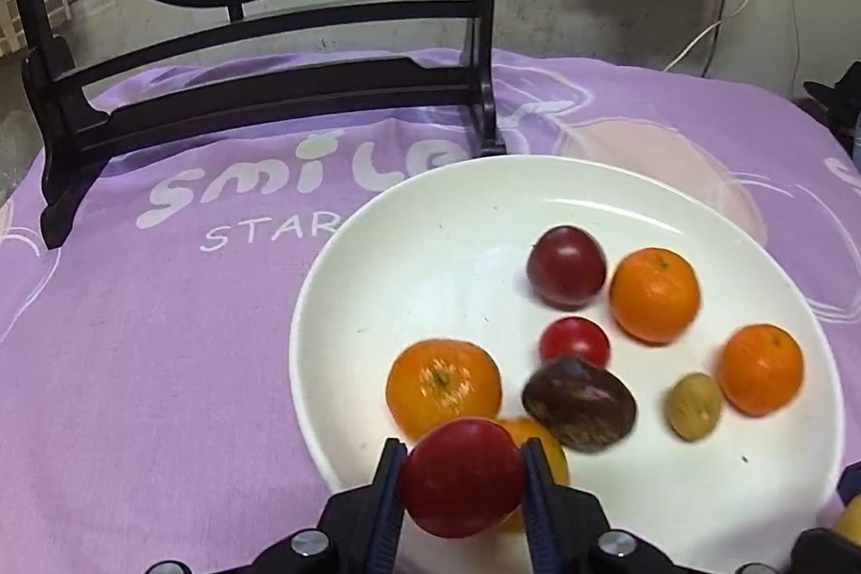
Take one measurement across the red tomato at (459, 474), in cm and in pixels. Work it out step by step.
Physical span ~ 2.6 cm
Edges: (436, 428), (487, 528)
Span in the image = sqrt((487 - 436)**2 + (528 - 428)**2) = 112 px
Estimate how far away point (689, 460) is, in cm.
18.4
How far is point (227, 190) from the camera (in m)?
0.283
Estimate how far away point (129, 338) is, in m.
0.210
